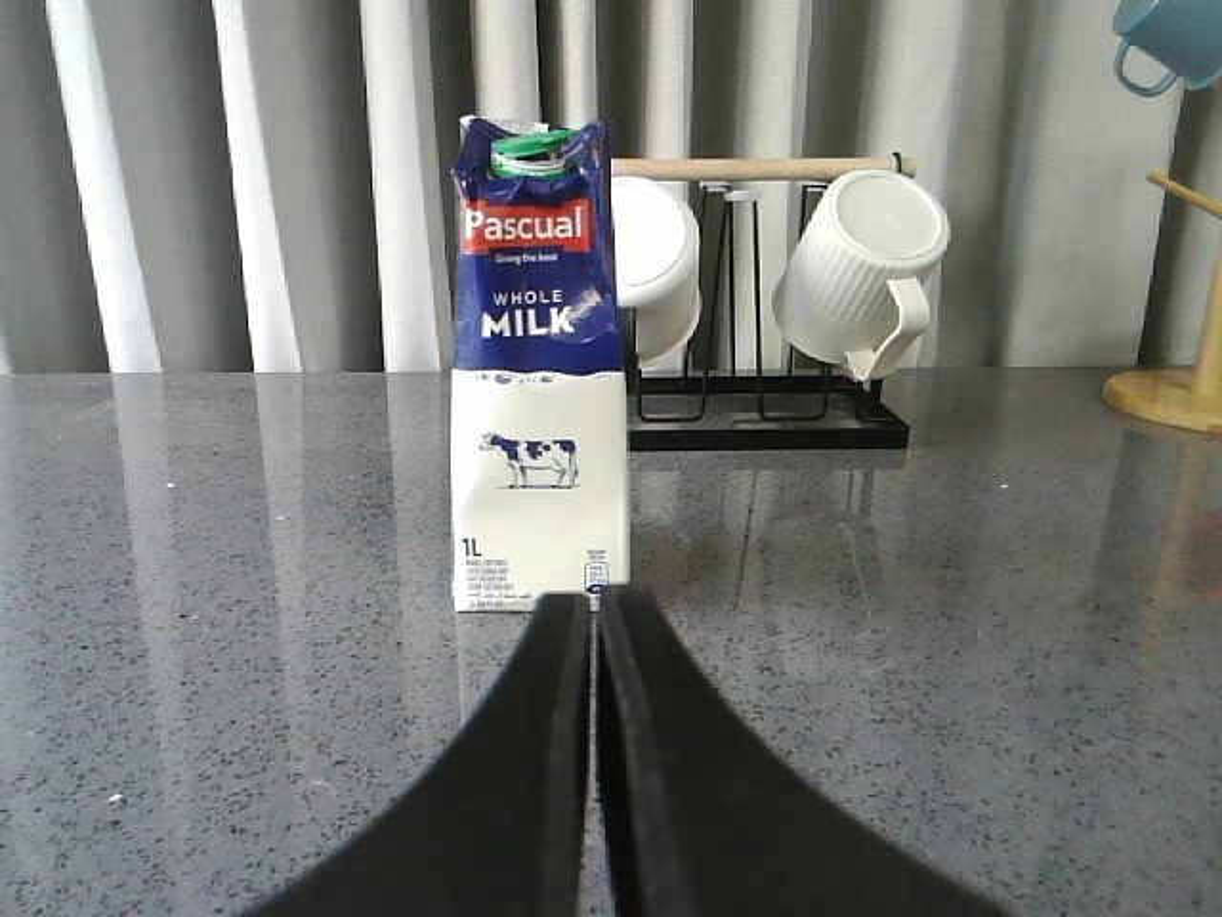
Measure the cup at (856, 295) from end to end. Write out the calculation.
True size ≈ 11.8 cm
Edge pixels: (823, 360), (915, 181)
Size in pixels = √((915 - 823)² + (360 - 181)²) = 201 px
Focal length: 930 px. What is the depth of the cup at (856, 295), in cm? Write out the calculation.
Distance = focal length · true size / size in pixels = 930 · 11.8 / 201 = 54.6 cm
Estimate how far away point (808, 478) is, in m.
0.548
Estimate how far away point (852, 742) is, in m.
0.321
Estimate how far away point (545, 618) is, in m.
0.106
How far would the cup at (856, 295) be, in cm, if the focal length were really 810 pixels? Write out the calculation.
Distance = focal length · true size / size in pixels = 810 · 11.8 / 201 = 47.6 cm
